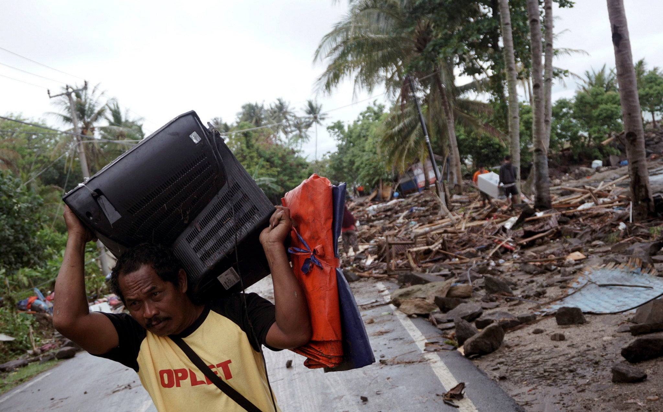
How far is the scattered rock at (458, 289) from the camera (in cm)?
801.6
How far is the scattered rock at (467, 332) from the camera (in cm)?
563.3
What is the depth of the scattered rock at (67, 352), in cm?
991.4
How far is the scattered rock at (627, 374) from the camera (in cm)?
382.0
